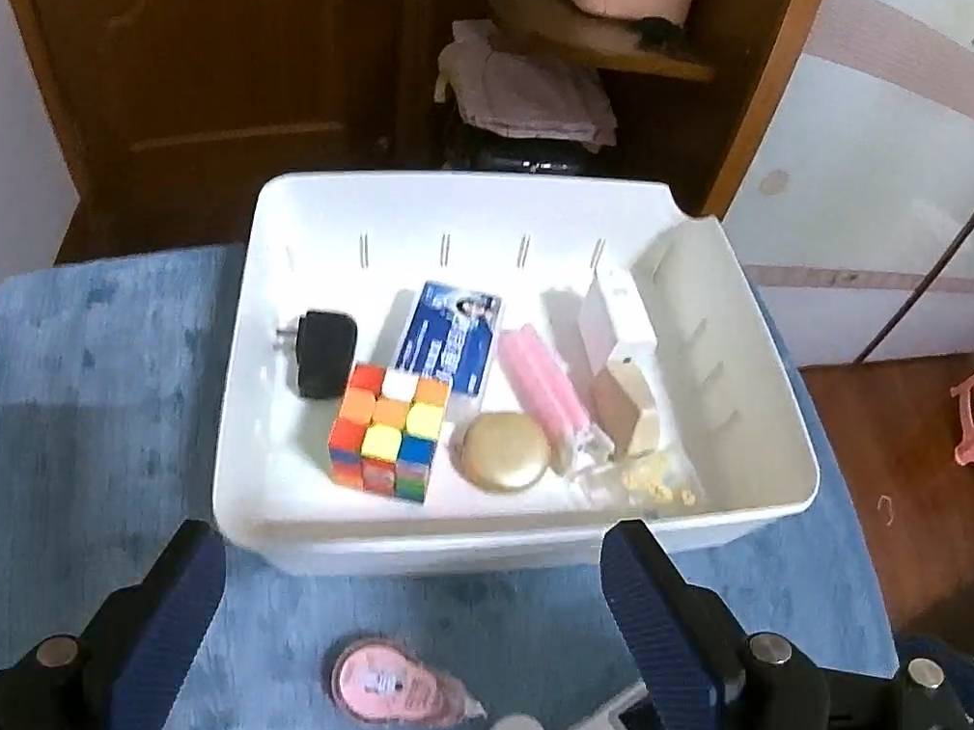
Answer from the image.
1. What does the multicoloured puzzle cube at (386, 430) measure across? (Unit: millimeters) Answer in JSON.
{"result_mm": 53}
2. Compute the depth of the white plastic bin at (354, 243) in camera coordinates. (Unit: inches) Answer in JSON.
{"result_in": 16}
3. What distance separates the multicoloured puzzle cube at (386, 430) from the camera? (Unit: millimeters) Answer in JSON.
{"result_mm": 296}
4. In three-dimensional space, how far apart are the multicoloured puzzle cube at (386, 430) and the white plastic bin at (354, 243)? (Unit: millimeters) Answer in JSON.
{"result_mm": 162}
